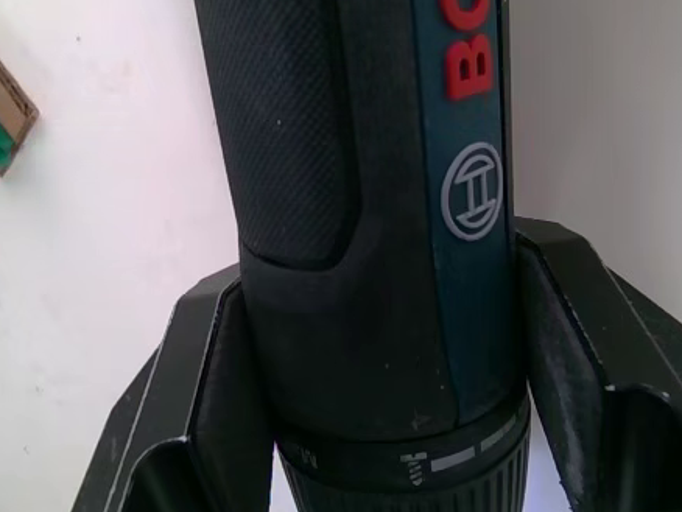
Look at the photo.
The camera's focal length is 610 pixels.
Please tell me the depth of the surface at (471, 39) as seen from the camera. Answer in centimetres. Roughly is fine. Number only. 6
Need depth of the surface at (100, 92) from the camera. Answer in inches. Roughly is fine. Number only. 5
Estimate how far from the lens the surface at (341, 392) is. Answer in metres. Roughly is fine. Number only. 0.08
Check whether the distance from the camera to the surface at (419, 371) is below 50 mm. no
